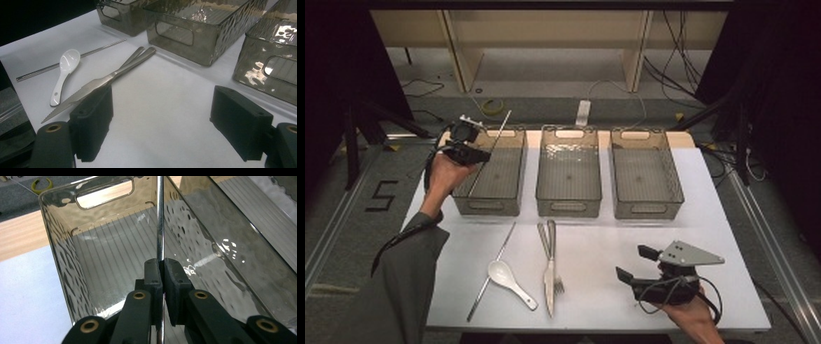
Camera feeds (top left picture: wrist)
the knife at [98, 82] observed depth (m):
0.250
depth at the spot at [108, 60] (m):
0.316
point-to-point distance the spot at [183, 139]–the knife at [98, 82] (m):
0.157
